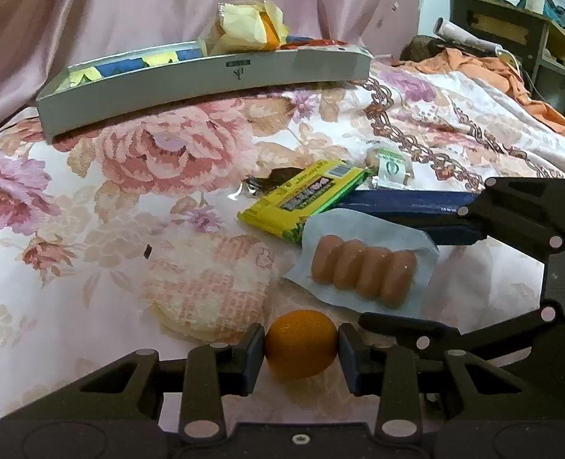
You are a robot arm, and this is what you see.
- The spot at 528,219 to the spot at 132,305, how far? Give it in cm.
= 23.5
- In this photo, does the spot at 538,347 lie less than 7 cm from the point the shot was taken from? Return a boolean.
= False
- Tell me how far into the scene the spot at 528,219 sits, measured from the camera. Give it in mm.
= 147
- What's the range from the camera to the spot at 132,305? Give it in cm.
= 18.9
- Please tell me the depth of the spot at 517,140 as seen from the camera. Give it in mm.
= 419
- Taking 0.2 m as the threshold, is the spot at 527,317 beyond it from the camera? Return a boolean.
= False
